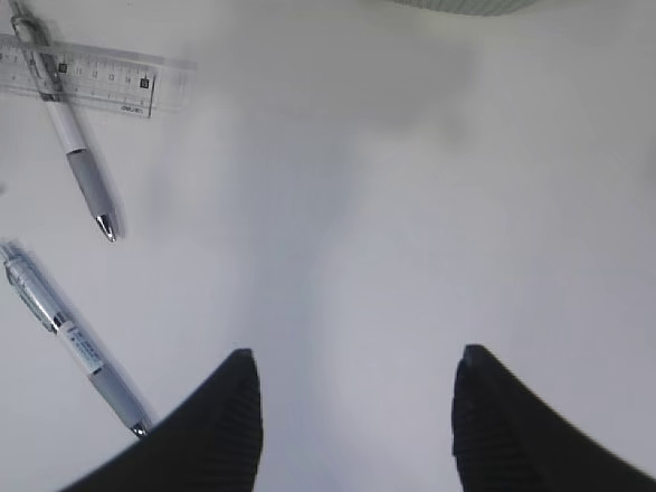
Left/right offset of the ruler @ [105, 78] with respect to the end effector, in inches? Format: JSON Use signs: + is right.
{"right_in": -5.3}
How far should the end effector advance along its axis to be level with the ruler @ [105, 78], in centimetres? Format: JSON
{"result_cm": 22.7}
